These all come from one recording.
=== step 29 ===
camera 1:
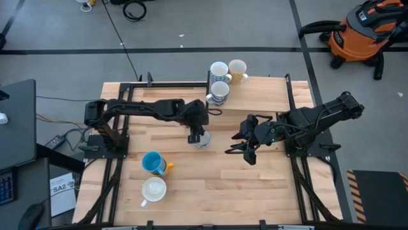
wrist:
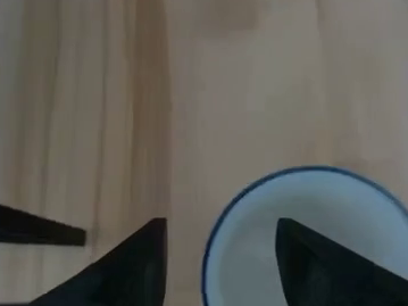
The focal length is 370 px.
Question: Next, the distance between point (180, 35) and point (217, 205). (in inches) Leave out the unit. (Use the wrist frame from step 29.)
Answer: 5.2

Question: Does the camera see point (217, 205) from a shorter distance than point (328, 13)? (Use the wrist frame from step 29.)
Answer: Yes

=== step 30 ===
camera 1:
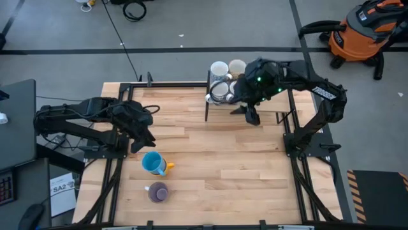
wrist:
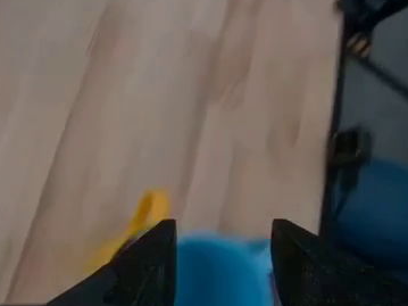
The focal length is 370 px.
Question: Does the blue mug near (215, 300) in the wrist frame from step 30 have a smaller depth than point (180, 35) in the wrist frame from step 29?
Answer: Yes

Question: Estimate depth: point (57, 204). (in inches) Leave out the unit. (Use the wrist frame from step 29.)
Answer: 9.9

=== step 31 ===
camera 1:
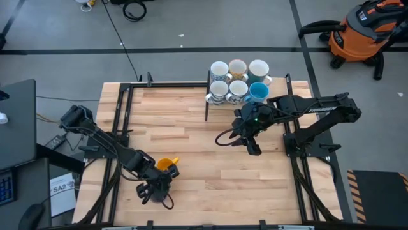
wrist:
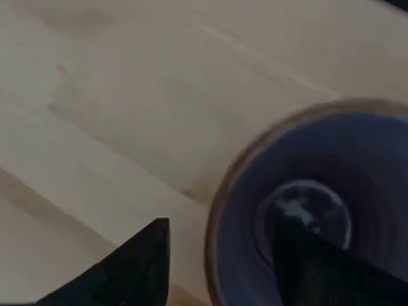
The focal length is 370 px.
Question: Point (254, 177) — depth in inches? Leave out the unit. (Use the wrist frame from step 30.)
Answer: 17.6

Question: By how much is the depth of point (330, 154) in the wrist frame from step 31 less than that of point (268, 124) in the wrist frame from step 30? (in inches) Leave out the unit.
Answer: 13.7

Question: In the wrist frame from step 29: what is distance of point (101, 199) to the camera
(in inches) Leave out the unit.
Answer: 9.9

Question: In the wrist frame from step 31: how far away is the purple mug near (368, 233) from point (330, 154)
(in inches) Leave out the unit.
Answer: 1.3

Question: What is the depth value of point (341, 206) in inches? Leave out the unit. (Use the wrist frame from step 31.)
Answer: 5.3

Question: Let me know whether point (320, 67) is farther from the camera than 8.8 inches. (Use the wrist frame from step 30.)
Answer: Yes

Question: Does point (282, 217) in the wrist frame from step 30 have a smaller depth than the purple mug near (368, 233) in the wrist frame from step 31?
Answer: No

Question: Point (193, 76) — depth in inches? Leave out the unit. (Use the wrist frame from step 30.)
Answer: 17.0

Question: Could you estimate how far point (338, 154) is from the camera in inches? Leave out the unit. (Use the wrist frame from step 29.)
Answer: 9.9

